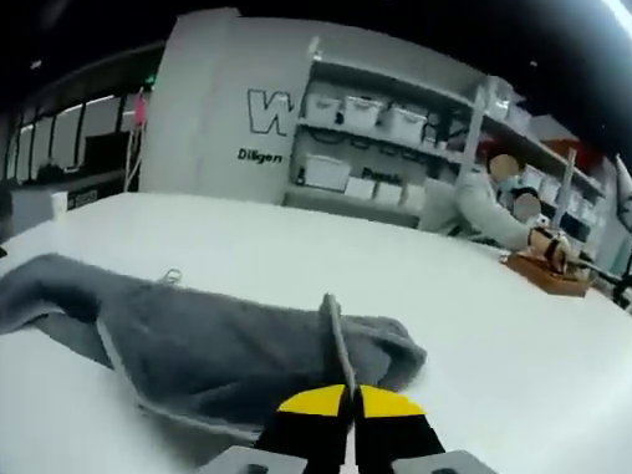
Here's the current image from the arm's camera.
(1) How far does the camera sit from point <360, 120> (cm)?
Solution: 192cm
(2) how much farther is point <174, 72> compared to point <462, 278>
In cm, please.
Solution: 150cm
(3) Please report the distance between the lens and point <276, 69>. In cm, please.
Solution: 233cm
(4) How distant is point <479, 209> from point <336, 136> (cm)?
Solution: 187cm
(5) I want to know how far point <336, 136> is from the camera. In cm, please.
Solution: 254cm
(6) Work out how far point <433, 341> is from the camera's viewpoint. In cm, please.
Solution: 32cm
